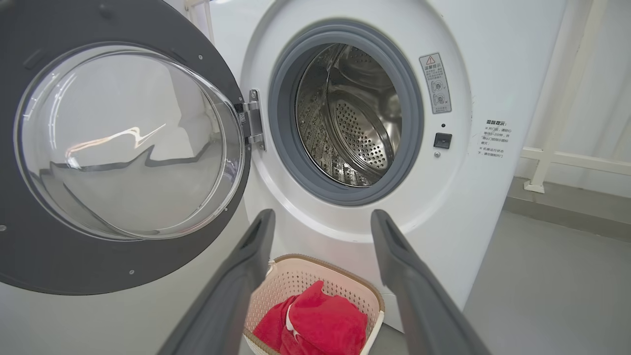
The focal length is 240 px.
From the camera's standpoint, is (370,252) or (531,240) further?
(531,240)

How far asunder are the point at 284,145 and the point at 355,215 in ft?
0.74

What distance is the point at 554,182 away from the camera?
3.471 ft

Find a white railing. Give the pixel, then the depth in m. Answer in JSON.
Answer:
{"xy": [557, 158], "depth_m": 0.947}

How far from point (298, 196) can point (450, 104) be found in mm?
371

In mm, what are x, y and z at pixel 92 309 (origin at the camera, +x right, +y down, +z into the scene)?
(-614, 310, 647)

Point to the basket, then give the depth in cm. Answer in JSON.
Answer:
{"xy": [325, 262], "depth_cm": 60.4}

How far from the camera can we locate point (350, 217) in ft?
1.71

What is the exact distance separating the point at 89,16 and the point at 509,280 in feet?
3.60

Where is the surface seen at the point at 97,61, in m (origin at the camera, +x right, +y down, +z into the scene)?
(-0.330, -0.206, 0.354)

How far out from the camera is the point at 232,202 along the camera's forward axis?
1.886 feet

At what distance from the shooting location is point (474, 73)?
292mm

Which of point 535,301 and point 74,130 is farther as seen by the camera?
point 535,301

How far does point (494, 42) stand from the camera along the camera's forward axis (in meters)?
0.27

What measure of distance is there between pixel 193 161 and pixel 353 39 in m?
0.37

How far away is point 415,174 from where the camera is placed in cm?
40.4

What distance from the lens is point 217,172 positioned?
53.6cm

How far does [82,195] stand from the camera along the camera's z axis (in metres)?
0.39

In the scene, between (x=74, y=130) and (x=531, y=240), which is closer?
(x=74, y=130)
